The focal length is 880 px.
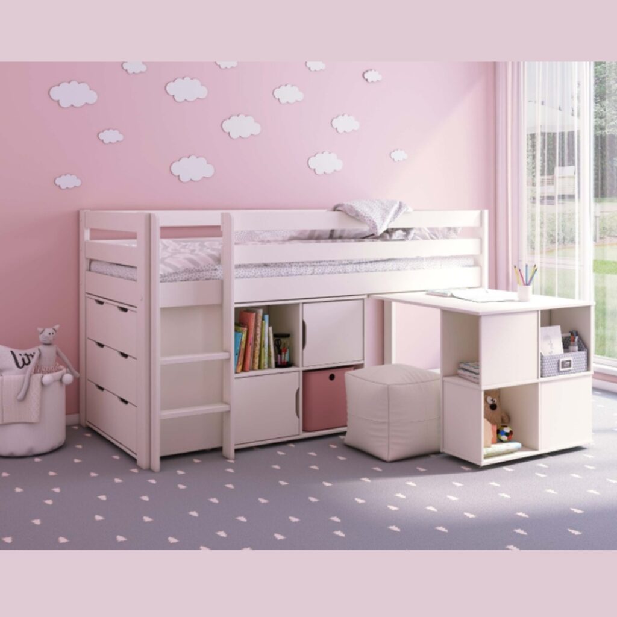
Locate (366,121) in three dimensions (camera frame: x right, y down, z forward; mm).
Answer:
(315, -1013, 4742)

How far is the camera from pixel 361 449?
3.60m

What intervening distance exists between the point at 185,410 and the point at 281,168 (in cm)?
158

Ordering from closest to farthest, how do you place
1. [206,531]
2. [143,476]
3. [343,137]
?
[206,531], [143,476], [343,137]

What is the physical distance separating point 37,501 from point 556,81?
3.47m

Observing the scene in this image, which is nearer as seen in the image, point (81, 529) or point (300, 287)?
point (81, 529)

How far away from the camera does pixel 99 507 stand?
9.64 feet

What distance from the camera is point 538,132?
4910 mm

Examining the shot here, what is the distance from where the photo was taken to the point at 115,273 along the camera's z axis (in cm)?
365

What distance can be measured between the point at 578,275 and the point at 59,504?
9.95 feet

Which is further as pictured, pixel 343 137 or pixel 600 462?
pixel 343 137

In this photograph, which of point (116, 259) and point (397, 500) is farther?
point (116, 259)

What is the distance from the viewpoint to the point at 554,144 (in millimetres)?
4816

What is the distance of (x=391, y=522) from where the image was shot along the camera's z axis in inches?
110

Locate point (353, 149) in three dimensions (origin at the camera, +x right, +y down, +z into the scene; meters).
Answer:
(0.24, -0.86, 4.71)

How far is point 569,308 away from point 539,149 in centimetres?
150

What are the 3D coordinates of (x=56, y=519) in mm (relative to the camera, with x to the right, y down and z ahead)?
(-811, 679, 2824)

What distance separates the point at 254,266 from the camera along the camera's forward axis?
143 inches

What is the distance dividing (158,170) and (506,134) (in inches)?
84.2

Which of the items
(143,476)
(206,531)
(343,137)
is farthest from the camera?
(343,137)

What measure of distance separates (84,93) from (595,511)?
2.75m

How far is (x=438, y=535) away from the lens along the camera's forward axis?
267 cm

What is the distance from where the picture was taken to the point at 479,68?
510 cm
